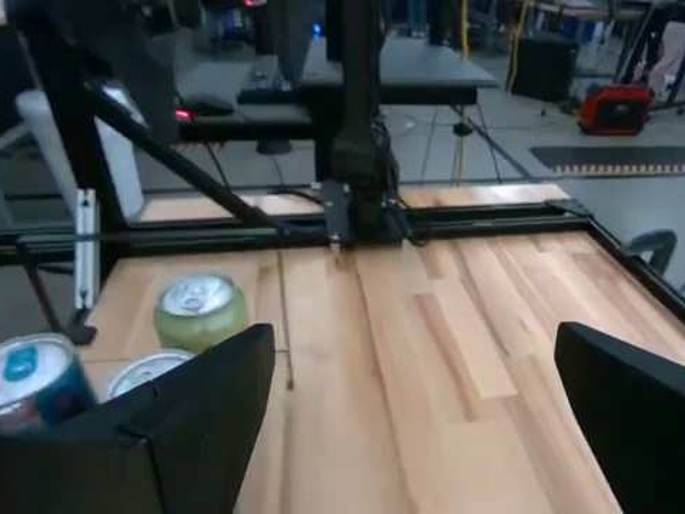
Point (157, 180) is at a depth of 112.8 in.
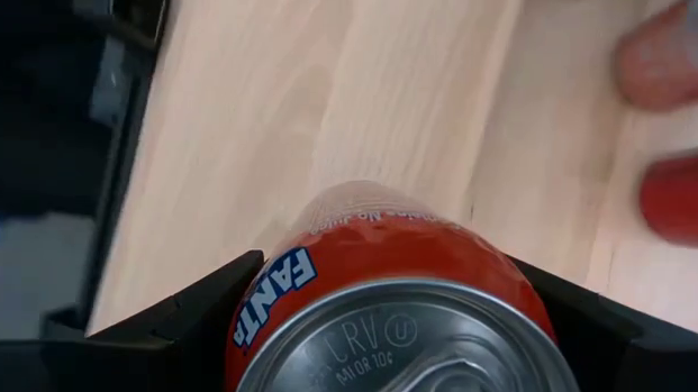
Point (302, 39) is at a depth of 8.7 in.
